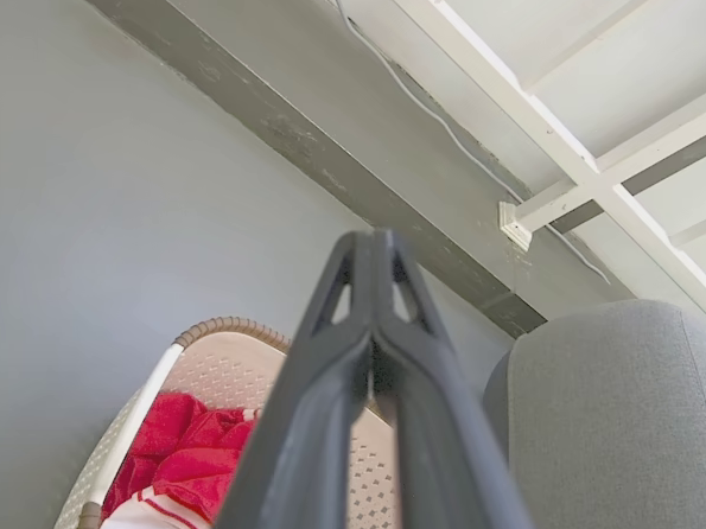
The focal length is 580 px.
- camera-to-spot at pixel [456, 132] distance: 1.016 m
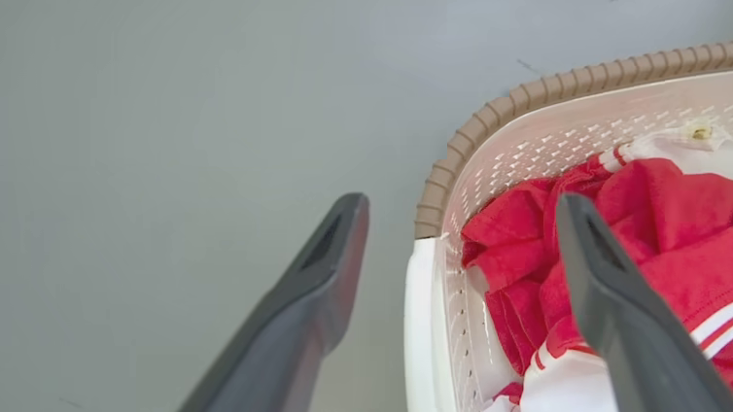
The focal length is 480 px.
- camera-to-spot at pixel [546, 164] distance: 0.242 m
